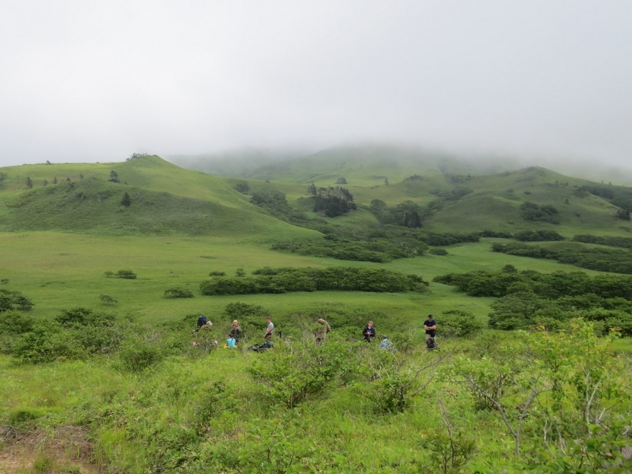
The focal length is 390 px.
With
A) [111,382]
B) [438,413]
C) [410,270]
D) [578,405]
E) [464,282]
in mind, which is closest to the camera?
[578,405]

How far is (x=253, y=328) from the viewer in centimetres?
2525

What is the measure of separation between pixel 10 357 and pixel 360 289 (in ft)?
108

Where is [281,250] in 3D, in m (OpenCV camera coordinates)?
(-6.29, 2.51, 71.68)

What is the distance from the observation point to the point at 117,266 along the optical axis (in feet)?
166

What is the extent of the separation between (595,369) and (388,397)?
3692mm

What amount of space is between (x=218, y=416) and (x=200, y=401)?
3.64 feet

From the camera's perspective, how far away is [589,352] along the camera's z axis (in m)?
7.70

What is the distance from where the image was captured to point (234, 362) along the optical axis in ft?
45.5

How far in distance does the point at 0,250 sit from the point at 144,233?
84.0ft

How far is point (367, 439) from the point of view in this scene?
662 centimetres

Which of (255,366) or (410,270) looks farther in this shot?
(410,270)

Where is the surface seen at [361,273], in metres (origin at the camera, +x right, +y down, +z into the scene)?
(5.25, 4.21, 45.41)

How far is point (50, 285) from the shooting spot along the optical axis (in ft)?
127

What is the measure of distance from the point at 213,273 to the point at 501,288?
107 feet

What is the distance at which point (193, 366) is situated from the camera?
512 inches

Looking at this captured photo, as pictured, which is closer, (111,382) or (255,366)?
(255,366)

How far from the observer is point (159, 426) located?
7.21 metres

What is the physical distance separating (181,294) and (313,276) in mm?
14701

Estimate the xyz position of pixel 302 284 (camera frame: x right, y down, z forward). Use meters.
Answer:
(-1.43, 5.21, 42.71)

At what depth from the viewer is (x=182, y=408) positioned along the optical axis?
28.1 feet

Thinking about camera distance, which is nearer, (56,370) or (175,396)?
(175,396)

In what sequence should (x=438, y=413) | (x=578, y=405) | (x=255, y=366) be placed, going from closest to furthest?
(x=578, y=405) → (x=438, y=413) → (x=255, y=366)
